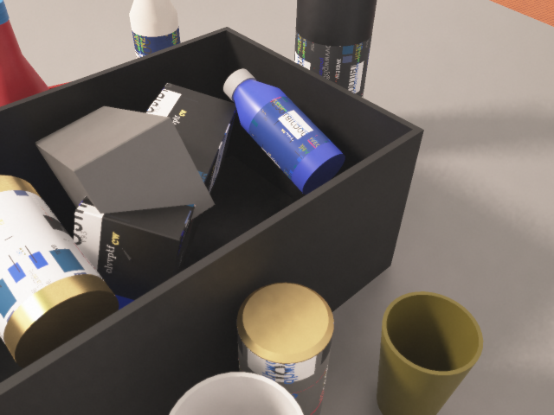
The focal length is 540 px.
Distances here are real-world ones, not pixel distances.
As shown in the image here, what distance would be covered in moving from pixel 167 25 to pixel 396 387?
1.734 ft

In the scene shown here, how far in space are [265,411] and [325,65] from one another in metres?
0.389

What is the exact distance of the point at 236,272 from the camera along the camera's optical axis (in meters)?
0.362

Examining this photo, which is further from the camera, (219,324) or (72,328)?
(219,324)

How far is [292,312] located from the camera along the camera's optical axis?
368 mm

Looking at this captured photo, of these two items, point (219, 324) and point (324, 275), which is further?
point (324, 275)

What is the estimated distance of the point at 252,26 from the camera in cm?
98.3

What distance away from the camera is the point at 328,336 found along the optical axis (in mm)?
357

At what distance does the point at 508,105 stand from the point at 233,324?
599mm

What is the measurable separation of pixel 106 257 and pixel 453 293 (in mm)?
341

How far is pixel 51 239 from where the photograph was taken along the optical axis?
1.133ft

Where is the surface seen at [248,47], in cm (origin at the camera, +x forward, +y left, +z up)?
(56.6, 3.0, 16.7)

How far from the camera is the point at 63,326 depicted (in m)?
0.329

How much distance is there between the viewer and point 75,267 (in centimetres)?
33.6

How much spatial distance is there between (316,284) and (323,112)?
0.170 metres

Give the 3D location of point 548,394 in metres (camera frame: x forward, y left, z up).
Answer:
(0.460, -0.230, -0.159)

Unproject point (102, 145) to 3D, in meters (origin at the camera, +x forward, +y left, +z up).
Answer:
(0.365, 0.118, 0.042)

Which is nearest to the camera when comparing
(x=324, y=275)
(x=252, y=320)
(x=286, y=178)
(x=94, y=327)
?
(x=94, y=327)

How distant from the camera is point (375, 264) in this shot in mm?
532

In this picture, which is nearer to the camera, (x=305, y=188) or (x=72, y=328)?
(x=72, y=328)

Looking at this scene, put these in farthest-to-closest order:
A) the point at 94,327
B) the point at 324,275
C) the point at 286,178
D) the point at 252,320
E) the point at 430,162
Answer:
the point at 430,162
the point at 286,178
the point at 324,275
the point at 252,320
the point at 94,327

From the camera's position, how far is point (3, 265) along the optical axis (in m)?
0.327

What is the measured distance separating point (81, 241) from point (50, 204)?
0.664 ft
